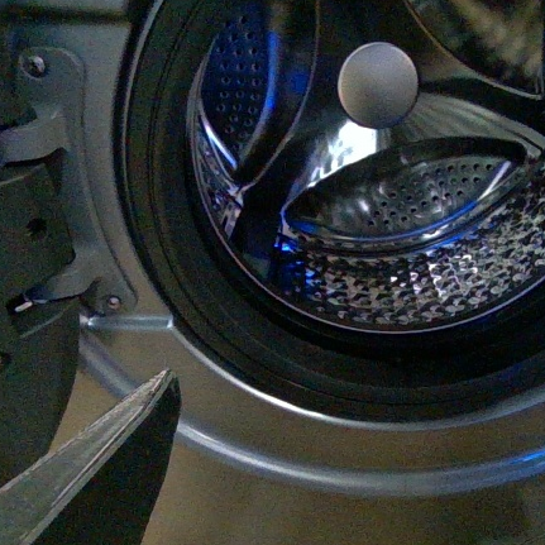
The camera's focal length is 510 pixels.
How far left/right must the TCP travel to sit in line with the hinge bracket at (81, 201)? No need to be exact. Left: 15 cm.
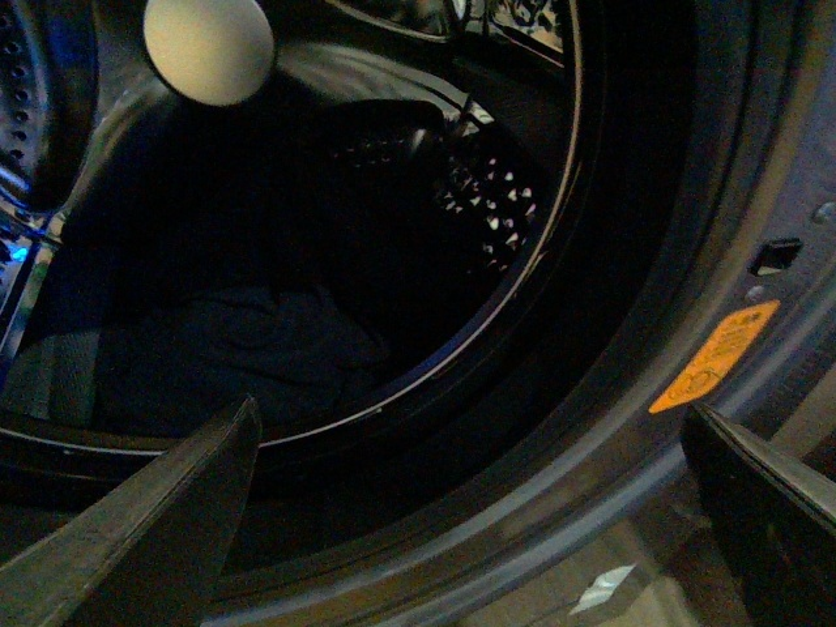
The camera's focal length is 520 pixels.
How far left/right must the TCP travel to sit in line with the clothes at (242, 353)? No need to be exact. Left: 13 cm.
